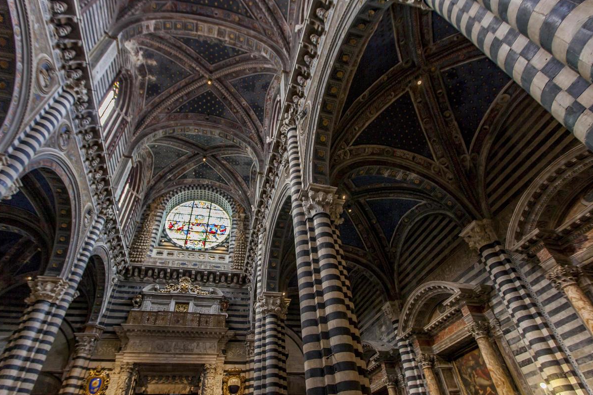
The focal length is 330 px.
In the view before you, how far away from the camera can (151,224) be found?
56.7 feet

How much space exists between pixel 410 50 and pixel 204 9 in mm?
9086

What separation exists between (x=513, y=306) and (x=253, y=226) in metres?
9.60

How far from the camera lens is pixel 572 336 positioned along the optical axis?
6876 mm

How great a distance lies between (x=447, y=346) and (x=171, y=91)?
15.1 meters

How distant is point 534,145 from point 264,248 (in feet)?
28.7

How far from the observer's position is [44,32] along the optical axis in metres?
7.88

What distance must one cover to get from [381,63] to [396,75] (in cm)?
65

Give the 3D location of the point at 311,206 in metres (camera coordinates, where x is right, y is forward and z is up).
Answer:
(0.33, 7.60, -0.23)

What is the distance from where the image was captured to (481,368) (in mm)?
9372

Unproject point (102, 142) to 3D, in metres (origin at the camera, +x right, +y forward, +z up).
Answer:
(-6.34, 10.65, 1.77)

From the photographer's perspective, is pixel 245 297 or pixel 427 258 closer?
pixel 427 258

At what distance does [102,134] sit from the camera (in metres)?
10.7

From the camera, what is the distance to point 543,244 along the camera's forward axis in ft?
25.9

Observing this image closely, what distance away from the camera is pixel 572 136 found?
322 inches

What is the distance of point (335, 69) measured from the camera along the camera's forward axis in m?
8.12

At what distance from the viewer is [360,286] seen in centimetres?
1581

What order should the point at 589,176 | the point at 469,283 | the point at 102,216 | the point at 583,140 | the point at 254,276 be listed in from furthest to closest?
the point at 254,276 → the point at 102,216 → the point at 469,283 → the point at 589,176 → the point at 583,140

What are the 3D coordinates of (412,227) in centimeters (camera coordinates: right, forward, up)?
(450, 1287, -119)

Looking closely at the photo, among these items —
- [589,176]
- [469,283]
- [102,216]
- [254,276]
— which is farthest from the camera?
[254,276]

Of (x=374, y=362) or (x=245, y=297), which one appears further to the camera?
(x=245, y=297)

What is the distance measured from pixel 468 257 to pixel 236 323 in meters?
9.88

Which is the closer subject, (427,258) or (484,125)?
(484,125)
